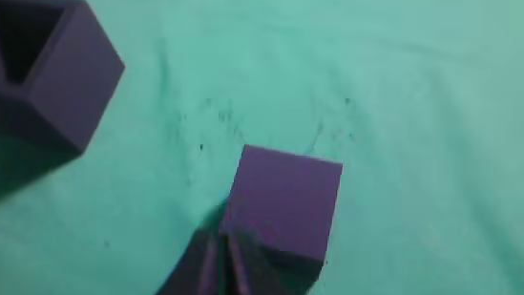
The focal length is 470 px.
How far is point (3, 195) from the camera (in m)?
0.327
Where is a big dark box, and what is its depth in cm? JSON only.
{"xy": [23, 63], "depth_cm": 34.7}
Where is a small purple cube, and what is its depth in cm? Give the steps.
Location: (283, 200)
Edges: (226, 209), (328, 232)
Size in pixels = sqrt((328 - 226)**2 + (232 - 209)**2) = 105 px
Physical size ~ 5.2 cm
Depth = focal length * physical size / size in pixels = 470 * 5.2 / 105 = 23.3 cm
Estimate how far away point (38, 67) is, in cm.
26.8
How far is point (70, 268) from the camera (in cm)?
29.7
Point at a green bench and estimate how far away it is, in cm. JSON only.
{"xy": [409, 30], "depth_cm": 34.6}
